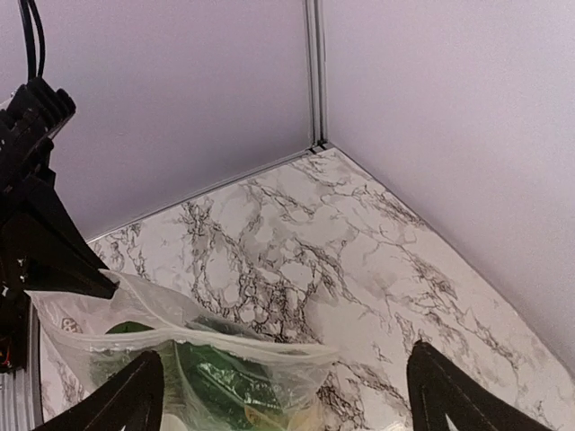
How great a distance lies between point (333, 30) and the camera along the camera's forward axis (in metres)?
0.552

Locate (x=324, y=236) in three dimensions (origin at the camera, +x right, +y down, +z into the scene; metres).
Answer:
(0.074, 0.039, 0.511)

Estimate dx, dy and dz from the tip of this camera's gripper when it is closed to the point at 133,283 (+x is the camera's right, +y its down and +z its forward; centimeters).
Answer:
(-9.3, -0.8, 8.2)

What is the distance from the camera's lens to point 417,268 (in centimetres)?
44.2

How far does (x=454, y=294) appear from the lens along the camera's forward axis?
399 millimetres

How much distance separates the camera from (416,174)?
1.676ft

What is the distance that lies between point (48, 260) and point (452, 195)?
0.513 metres

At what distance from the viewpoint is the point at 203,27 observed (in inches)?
19.43

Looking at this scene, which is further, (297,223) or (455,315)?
(297,223)

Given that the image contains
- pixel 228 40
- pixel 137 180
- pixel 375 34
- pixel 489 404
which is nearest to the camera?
pixel 489 404

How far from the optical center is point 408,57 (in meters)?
0.420

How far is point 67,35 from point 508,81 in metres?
0.664

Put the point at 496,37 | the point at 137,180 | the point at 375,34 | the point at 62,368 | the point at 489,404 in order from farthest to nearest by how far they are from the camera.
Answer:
the point at 137,180 > the point at 375,34 > the point at 62,368 > the point at 496,37 > the point at 489,404

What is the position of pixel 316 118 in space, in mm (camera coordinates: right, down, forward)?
(88, -227, 721)

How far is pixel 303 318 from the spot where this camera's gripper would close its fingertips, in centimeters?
32.8

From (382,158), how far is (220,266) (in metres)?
0.368

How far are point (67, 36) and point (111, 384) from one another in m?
0.565

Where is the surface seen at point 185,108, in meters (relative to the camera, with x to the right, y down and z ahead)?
(-0.186, -0.207, 0.569)

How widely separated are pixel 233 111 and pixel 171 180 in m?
0.198

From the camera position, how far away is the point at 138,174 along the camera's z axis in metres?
0.600

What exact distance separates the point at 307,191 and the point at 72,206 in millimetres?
498

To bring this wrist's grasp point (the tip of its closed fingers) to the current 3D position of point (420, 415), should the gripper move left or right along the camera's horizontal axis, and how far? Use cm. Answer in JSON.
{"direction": "right", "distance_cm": 4.7}

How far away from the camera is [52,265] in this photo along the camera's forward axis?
14.3 centimetres

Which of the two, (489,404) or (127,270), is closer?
(489,404)

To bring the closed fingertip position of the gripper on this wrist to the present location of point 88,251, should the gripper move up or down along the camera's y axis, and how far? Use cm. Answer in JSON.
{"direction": "up", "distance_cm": 2.9}

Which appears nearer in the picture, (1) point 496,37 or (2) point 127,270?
(1) point 496,37

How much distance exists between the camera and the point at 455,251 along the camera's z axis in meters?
0.470
